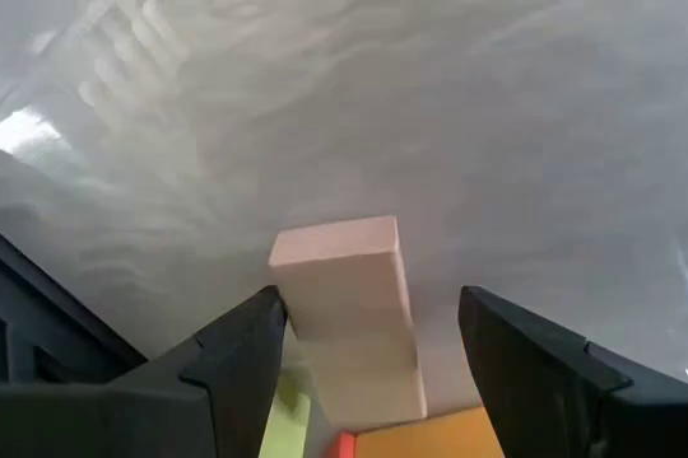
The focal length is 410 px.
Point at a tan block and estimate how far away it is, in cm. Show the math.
Position in the image: (351, 312)
Edges: (296, 334), (410, 315)
Apparent size = √((410 − 296)² + (334 − 315)²) = 116 px
True size ≈ 3.0 cm
Distance = focal length × true size ÷ apparent size = 410 × 3.0 ÷ 116 = 10.6 cm
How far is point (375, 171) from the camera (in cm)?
9.8
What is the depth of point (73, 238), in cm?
11.9
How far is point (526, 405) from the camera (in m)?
0.074
